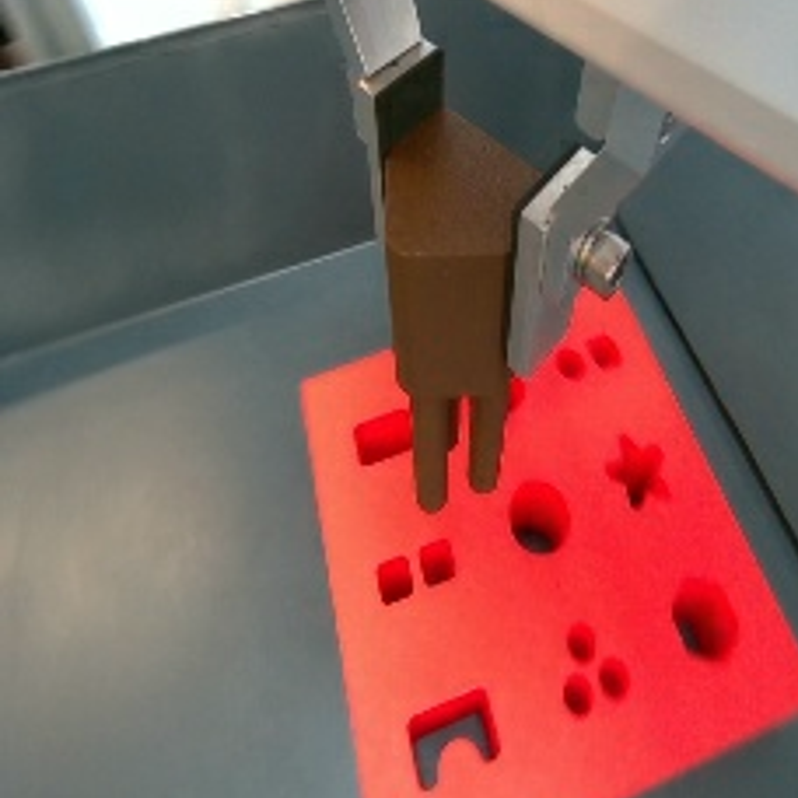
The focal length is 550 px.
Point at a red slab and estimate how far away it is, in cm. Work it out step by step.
Pixel: (642, 638)
Edge pixels: (339, 628), (734, 521)
Apparent size = sqrt((734 - 339)^2 + (628 - 521)^2) = 409 px
Physical size ≈ 22.9 cm
Depth = focal length * physical size / apparent size = 550 * 22.9 / 409 = 30.8 cm
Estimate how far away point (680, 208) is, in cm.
43.8
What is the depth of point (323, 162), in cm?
44.1
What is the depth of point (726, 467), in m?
0.384
